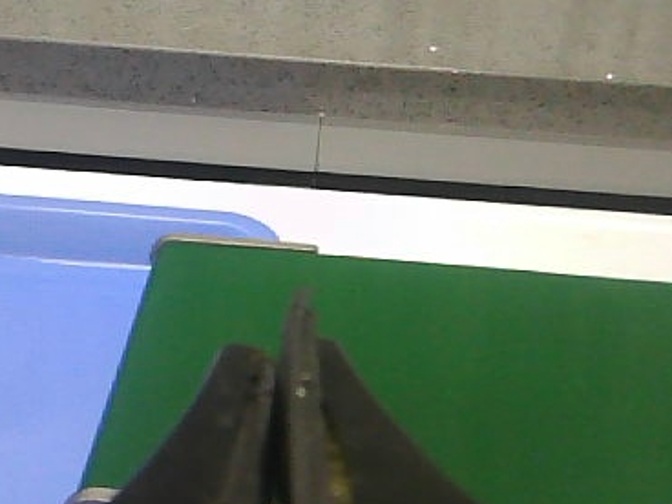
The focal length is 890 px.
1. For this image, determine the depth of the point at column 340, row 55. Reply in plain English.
The depth of the point at column 340, row 55 is 56.7 cm.
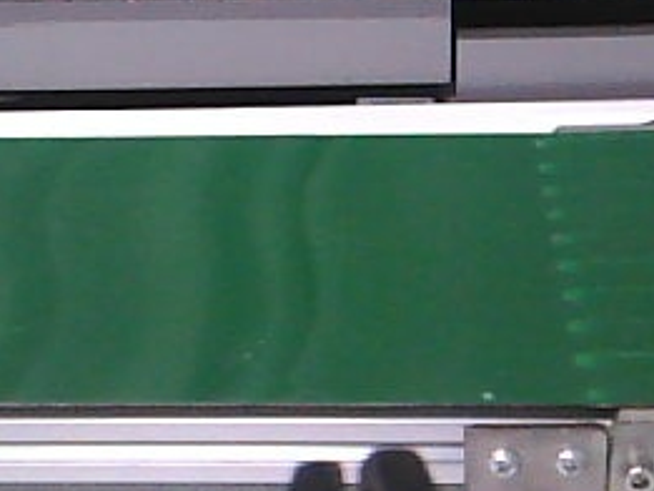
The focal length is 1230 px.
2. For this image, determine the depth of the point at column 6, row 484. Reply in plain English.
The depth of the point at column 6, row 484 is 31.2 cm.
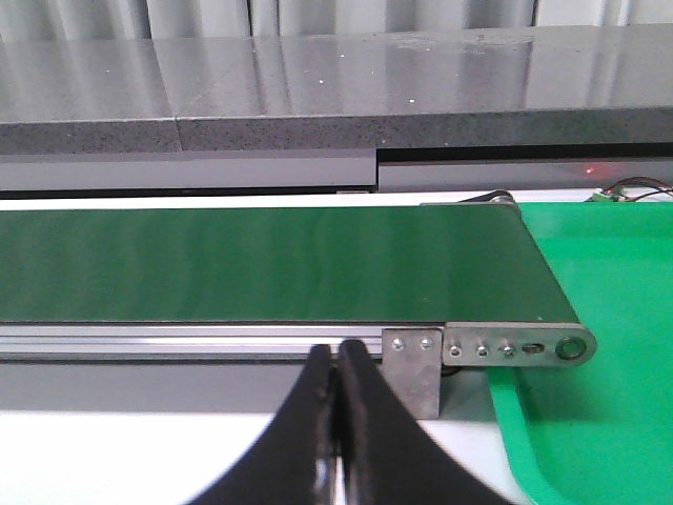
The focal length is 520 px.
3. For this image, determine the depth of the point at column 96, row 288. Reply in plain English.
The depth of the point at column 96, row 288 is 33.3 cm.
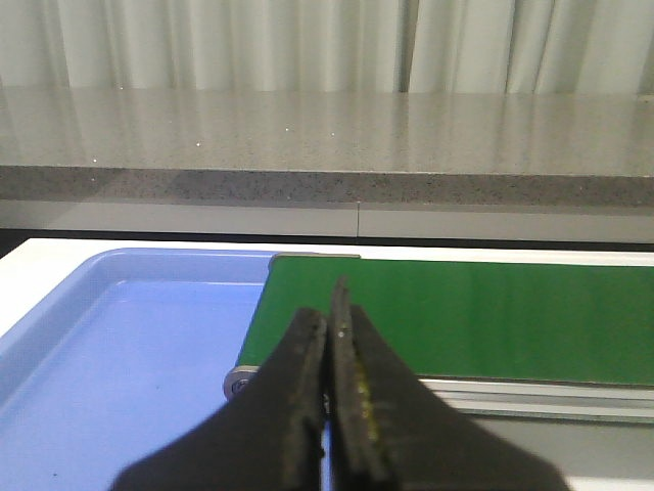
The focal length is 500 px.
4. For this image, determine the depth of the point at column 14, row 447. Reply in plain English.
The depth of the point at column 14, row 447 is 33.3 cm.
